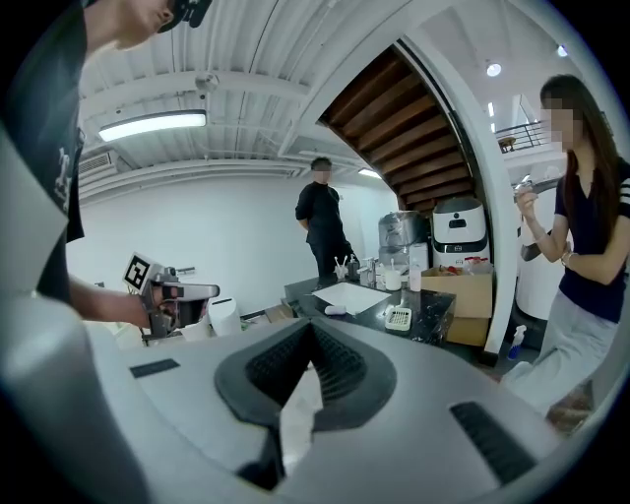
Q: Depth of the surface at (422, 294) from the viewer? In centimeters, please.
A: It's 62.6 centimeters away.
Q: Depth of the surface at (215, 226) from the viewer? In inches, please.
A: Roughly 86.3 inches from the viewpoint.
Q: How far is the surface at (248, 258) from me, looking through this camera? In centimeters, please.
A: I'd estimate 244.9 centimeters.
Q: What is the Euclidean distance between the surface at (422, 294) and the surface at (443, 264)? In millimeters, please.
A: Looks like 930 millimeters.
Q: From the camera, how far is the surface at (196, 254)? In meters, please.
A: Approximately 2.024 meters.
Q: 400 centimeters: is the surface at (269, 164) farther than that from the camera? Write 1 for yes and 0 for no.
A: 0
